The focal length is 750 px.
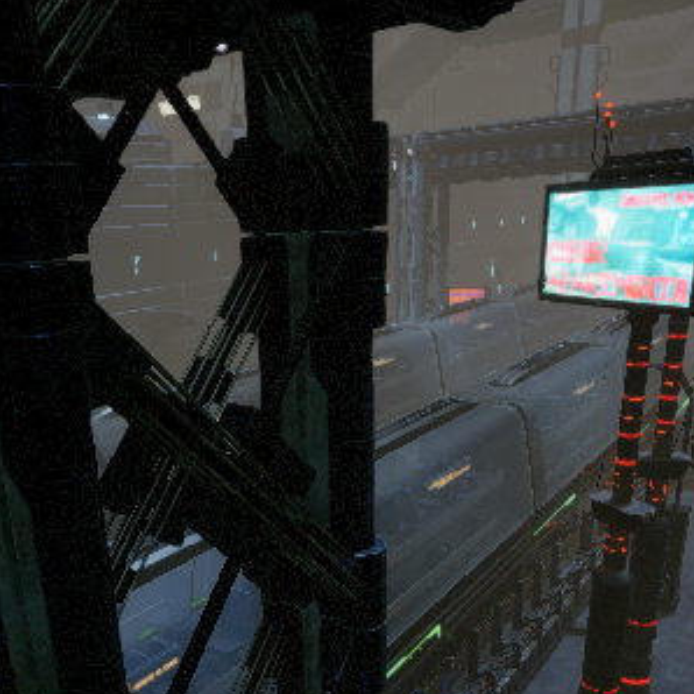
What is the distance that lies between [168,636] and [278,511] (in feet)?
23.3

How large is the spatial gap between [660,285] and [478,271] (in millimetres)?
66351

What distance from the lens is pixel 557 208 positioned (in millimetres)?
10965

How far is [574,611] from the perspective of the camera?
55.6 feet

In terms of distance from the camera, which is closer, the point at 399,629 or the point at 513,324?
the point at 399,629

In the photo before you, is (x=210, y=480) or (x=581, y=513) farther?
(x=581, y=513)

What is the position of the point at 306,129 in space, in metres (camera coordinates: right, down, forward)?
(-0.28, -1.26, 4.81)

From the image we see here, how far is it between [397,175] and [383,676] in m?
31.4

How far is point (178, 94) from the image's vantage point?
488cm

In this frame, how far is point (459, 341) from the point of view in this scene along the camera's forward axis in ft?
104

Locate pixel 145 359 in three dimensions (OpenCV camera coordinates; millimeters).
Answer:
(-995, 75, 3607)

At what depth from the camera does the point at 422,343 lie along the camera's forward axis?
1143 inches

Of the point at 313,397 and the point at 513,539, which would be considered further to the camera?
the point at 513,539

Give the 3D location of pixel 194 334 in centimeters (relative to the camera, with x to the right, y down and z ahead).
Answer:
(-879, -52, 4242)

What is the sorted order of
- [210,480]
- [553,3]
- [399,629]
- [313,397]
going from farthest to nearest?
[553,3], [399,629], [313,397], [210,480]

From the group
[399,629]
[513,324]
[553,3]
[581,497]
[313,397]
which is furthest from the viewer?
[553,3]

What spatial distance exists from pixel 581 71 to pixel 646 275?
4820cm

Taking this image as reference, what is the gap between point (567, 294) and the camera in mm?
10883

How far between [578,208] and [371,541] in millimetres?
6501

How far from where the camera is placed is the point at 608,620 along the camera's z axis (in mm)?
11042

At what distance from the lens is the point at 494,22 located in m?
57.7

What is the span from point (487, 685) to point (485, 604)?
3.67 metres

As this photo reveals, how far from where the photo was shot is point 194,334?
4242cm
